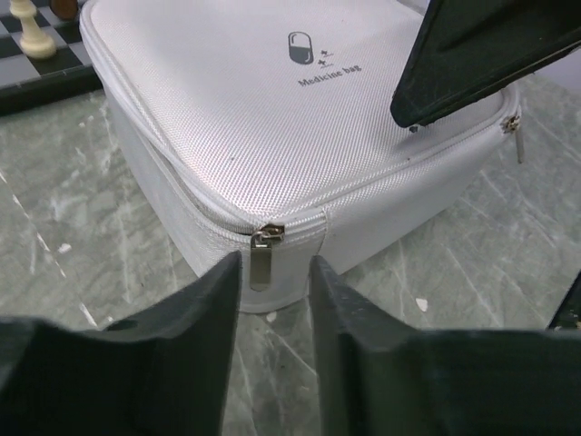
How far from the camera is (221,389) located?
10.9cm

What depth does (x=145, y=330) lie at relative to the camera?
0.07m

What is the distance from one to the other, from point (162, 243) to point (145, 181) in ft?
0.14

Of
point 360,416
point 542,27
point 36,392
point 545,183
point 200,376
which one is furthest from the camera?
point 545,183

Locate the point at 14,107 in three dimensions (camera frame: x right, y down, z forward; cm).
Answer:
(-22.3, -9.2, 28.5)

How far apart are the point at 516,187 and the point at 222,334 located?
1.101 feet

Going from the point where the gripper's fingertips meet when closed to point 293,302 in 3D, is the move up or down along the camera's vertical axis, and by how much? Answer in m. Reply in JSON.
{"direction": "down", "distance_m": 0.036}

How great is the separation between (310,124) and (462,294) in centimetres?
16.7

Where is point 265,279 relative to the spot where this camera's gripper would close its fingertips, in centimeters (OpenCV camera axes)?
(-0.6, 1.2, 2.8)

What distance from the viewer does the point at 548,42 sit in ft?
0.41

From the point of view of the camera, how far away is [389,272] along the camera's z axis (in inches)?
10.19

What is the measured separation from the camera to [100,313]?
0.21m

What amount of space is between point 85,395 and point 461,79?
16.2 centimetres

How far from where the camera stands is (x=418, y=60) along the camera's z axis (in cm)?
15.3

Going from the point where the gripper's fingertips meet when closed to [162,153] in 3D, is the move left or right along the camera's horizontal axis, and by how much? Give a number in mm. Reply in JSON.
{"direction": "left", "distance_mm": 57}

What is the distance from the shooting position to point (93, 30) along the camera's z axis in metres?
0.22

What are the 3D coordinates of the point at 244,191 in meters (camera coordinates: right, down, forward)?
(-0.021, -0.013, 0.165)

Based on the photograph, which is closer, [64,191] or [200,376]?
[200,376]

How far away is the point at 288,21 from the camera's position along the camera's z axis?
263mm

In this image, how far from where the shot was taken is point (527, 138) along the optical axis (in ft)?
1.27

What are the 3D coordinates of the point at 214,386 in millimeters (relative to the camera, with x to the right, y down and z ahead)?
(-21, 47, 100)

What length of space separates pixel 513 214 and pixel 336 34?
0.716 ft

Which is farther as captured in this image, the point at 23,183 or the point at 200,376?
the point at 23,183

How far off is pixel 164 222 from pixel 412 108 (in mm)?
171

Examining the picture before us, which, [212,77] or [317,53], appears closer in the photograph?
[212,77]

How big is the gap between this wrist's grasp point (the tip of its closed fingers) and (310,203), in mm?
36

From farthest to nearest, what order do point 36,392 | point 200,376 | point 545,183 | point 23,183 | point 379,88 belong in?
point 545,183, point 23,183, point 379,88, point 200,376, point 36,392
